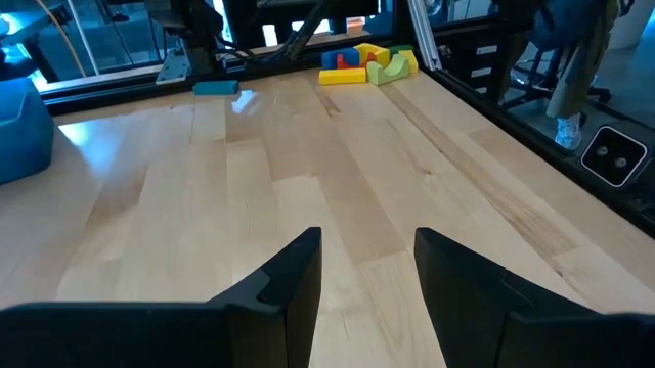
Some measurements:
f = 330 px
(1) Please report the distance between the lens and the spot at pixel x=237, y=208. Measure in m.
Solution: Roughly 0.326 m from the viewpoint.
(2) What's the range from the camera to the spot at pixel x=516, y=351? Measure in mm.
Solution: 55 mm from the camera.
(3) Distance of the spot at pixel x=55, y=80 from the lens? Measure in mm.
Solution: It's about 1883 mm away.
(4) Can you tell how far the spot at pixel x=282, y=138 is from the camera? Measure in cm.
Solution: 42.1 cm.
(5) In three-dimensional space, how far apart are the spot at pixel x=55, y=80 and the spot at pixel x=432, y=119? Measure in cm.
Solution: The distance is about 230.8 cm.
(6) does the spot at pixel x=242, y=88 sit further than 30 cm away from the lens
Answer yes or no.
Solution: Yes
